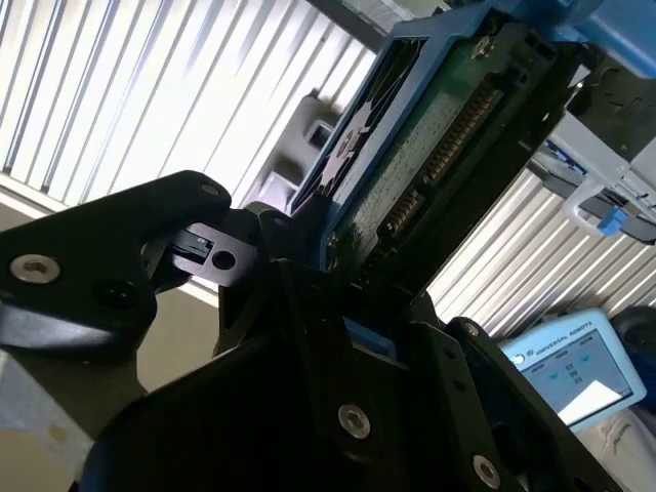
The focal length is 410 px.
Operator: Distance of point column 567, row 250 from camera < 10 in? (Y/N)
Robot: N.
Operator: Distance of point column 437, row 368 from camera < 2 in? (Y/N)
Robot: N.
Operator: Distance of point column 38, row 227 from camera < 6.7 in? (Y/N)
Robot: Y.
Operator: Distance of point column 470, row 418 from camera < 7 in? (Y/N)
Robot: Y.
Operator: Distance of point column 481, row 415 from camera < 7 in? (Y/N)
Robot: Y.
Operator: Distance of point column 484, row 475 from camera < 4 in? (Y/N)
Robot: Y.
